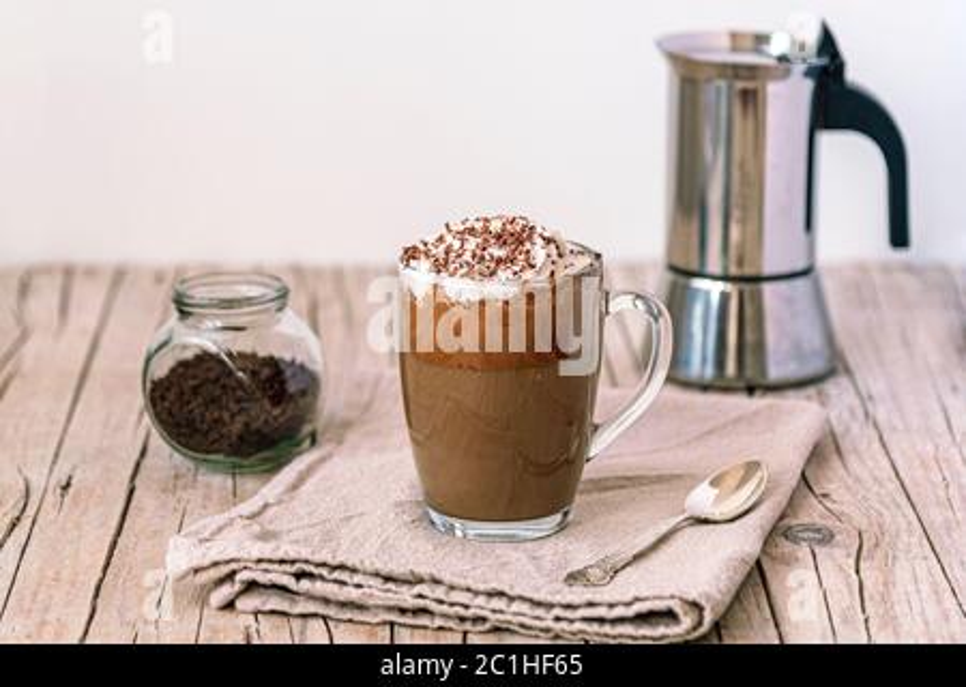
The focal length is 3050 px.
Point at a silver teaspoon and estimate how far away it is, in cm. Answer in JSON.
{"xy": [698, 507], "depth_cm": 122.5}
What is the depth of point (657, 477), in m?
1.278
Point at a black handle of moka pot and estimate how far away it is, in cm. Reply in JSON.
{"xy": [868, 123], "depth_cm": 143.7}
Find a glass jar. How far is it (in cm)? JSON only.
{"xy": [235, 374], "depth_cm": 131.8}
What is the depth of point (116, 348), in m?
1.500
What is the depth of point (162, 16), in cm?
161.5
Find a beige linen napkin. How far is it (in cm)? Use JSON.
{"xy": [458, 582], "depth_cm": 116.0}
